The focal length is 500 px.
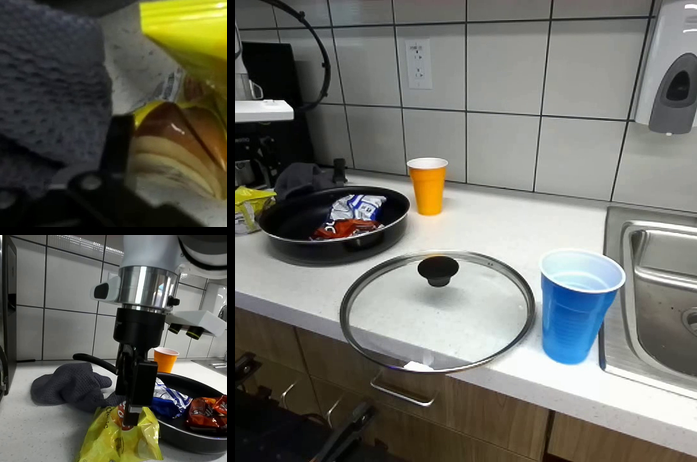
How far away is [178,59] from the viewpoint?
15.4 centimetres

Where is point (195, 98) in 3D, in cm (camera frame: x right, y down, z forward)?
(3.2, -0.6, 19.1)

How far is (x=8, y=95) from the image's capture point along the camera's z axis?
16.7 centimetres

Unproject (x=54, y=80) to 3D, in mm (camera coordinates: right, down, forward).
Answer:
(-19, -11, 168)

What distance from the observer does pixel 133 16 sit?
22.8 cm

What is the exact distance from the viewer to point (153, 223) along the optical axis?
0.095 m

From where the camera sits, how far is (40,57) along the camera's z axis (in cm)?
16.0

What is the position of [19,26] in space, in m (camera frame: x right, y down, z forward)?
(-0.028, -0.026, 0.151)

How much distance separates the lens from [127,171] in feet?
0.411

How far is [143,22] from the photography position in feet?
0.482

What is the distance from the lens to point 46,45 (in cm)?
15.6

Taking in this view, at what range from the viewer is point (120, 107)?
0.247m
